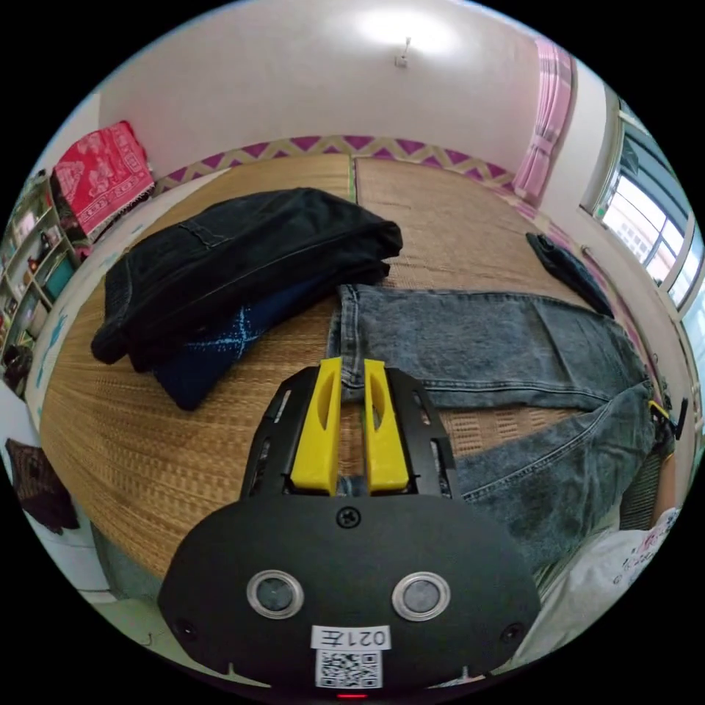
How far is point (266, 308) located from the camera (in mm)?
200

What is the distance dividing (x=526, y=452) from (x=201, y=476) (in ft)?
1.060

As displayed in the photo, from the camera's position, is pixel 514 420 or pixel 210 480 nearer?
pixel 210 480

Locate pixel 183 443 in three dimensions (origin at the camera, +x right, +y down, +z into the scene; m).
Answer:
(-0.163, 0.080, 0.146)

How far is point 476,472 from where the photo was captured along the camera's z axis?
15.9 centimetres

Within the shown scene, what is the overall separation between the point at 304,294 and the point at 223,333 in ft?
0.314

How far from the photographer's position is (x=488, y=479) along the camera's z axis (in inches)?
6.07

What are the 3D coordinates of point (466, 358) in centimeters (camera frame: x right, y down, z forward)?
(12.5, 0.0, 21.6)

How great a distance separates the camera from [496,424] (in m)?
0.188

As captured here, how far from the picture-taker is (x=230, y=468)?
5.61 inches

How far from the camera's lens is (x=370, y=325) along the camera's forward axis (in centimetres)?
22.0

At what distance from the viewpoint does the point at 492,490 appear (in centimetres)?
14.8

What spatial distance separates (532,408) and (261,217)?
40.9 cm

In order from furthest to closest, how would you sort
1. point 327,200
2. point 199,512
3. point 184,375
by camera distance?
point 327,200 > point 184,375 > point 199,512

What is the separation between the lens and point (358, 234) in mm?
230

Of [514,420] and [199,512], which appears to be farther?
[514,420]

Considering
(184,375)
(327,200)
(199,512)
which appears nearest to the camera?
(199,512)

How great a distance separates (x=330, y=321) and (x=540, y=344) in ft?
1.035

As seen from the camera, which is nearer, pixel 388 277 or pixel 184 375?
pixel 184 375

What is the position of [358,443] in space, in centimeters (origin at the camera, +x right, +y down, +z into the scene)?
(0.2, 7.1, 16.8)

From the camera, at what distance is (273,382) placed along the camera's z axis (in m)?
0.187

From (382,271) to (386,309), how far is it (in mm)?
71

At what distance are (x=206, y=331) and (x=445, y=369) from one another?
24.8cm
